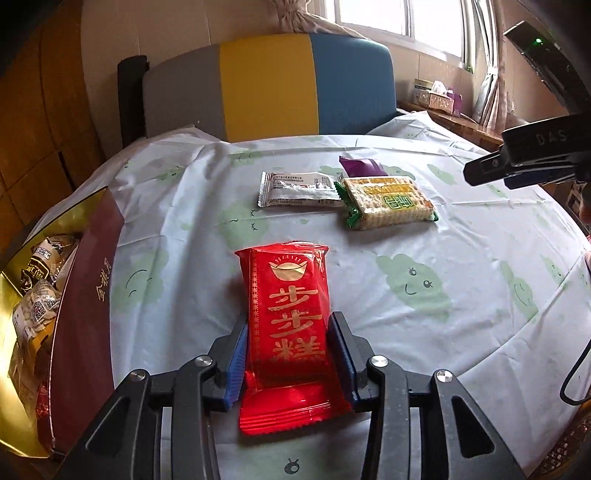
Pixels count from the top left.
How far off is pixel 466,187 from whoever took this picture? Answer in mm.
~256mm

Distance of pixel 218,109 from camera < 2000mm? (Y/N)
Y

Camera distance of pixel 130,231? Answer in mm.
~199mm

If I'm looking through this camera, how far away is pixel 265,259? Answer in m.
~0.130m

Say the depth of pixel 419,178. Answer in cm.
~26.3cm

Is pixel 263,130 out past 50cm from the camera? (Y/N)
Y

